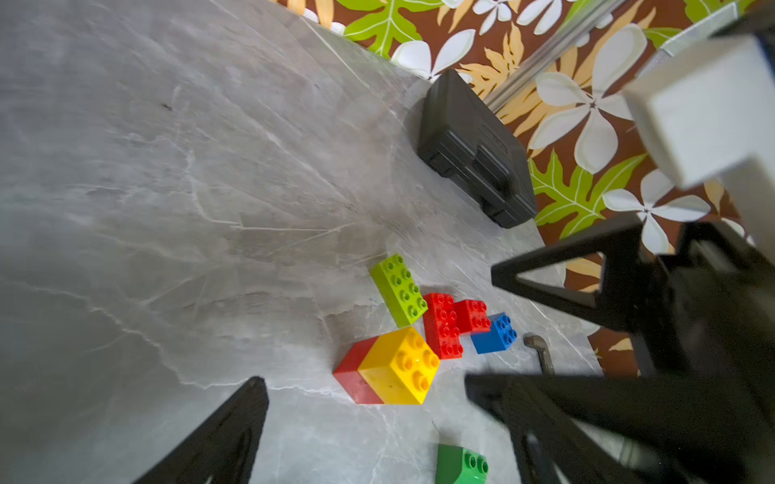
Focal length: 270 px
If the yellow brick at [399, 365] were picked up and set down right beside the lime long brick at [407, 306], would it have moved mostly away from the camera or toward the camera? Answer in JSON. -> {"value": "away from the camera"}
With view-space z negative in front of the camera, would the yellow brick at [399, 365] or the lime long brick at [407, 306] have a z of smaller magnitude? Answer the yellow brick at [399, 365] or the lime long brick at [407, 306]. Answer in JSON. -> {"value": "the yellow brick"}
